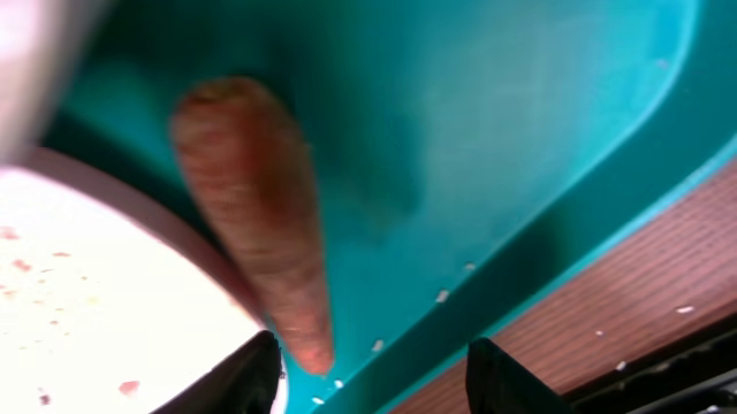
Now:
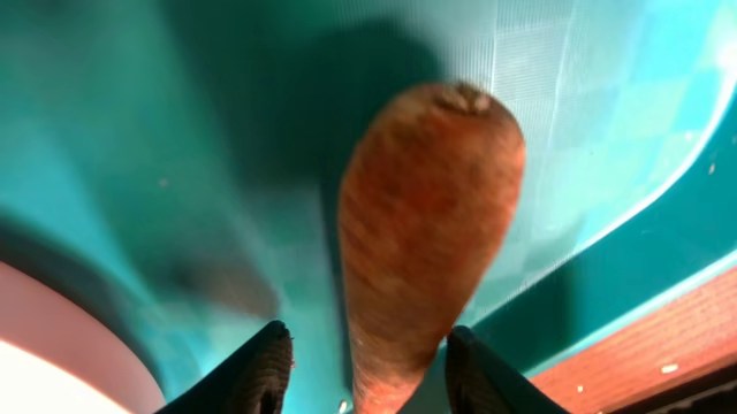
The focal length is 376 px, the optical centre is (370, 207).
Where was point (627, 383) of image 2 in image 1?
[643, 327]
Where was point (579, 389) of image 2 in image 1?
[598, 333]
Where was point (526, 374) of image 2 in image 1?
[531, 298]
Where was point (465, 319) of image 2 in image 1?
[474, 253]
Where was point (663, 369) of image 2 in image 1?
[679, 311]
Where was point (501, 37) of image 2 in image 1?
out of view
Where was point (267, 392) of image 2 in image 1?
on the gripper
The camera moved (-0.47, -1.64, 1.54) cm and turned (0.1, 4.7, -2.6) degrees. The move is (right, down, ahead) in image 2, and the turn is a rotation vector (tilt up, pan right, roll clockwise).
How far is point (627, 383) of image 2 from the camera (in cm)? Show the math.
Match in image 1: (643, 327)
Lens distortion: small
Corrected for the turn = (643, 327) rotated by (-0.1, -4.7, 2.6) degrees = (593, 332)
Shift in y = 332 - 383 = -51 px
Pixels from centre = 332 - 207 = 125 px
Depth = (focal length * move down - pixels from centre * move ahead) / shift = (376 * (-1.64) - 125 * 1.54) / (-51) = (-616.64 - 192.5) / (-51) = -809.14 / (-51) = 15.9 cm
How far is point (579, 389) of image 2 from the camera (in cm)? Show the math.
Match in image 1: (598, 333)
Lens distortion: small
Corrected for the turn = (598, 333) rotated by (-0.1, -4.7, 2.6) degrees = (552, 337)
Shift in y = 337 - 389 = -52 px
Pixels from centre = 337 - 207 = 130 px
Depth = (focal length * move down - pixels from centre * move ahead) / shift = (376 * (-1.64) - 130 * 1.54) / (-52) = (-616.64 - 200.2) / (-52) = -816.84 / (-52) = 15.7 cm
